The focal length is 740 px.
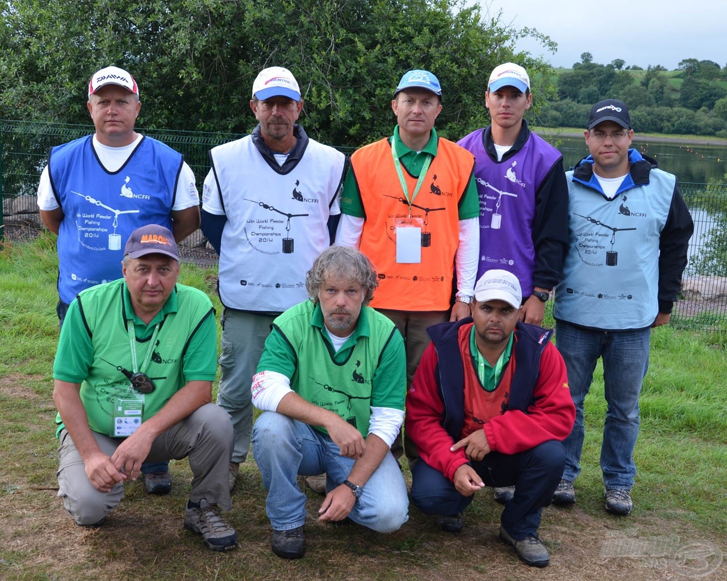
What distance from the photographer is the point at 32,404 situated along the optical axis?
5.38 meters

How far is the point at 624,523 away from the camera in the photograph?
4.10 m

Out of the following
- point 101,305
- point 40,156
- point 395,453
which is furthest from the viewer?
point 40,156

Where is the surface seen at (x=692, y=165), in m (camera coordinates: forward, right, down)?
(30.34, 13.49, -5.11)

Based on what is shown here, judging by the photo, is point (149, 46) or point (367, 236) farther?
point (149, 46)

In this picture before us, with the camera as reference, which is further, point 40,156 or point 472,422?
point 40,156

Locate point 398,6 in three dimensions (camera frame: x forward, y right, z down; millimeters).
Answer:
(9672, 464, -3712)

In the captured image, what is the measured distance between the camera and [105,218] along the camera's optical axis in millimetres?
3980

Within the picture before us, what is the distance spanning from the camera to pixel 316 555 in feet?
11.7

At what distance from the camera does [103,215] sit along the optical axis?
398cm

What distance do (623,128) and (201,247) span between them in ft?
21.7

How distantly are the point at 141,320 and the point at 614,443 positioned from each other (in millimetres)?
2710

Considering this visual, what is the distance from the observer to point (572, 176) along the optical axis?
4.23 metres

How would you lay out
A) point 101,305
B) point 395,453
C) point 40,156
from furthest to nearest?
point 40,156 > point 395,453 > point 101,305

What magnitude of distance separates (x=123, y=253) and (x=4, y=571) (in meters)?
1.64

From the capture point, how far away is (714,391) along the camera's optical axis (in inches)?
244

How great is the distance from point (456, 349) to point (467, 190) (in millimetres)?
924

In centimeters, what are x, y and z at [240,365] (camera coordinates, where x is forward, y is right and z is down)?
(420, -70, 42)

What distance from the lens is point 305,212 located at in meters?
4.08

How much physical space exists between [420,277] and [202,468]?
5.00 feet

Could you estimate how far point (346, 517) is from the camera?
3926 mm

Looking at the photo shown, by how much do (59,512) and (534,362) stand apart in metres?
2.56
